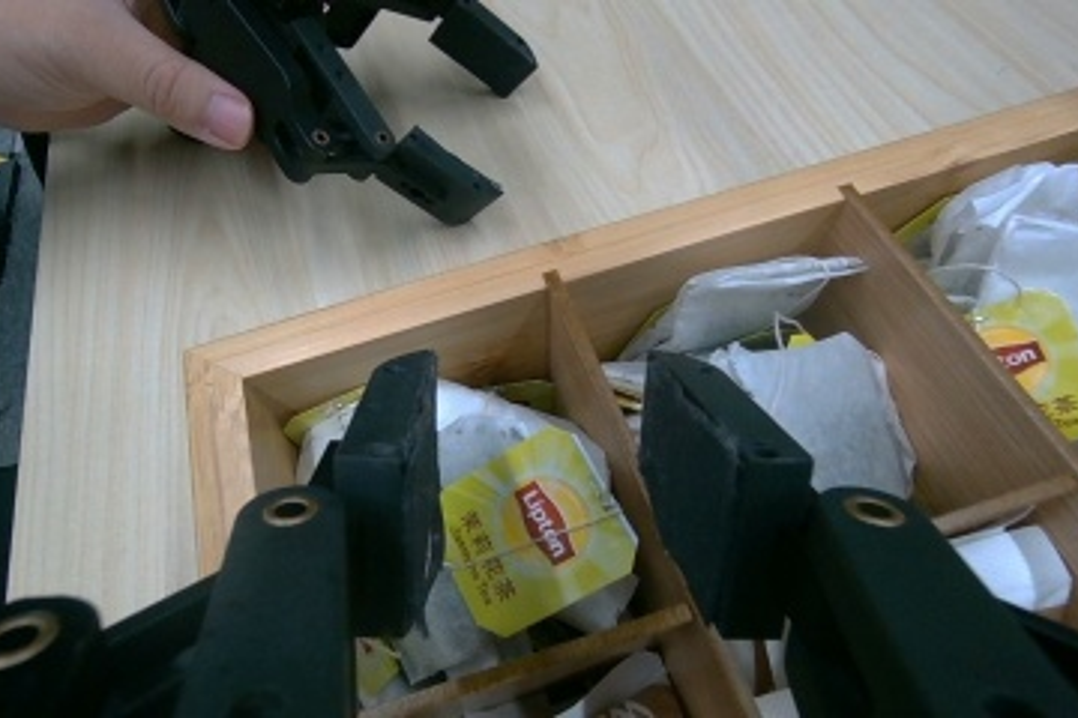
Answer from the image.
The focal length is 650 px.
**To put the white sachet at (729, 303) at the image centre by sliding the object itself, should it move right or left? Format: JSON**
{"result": "left"}

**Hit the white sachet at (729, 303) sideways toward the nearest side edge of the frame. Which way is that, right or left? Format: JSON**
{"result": "right"}

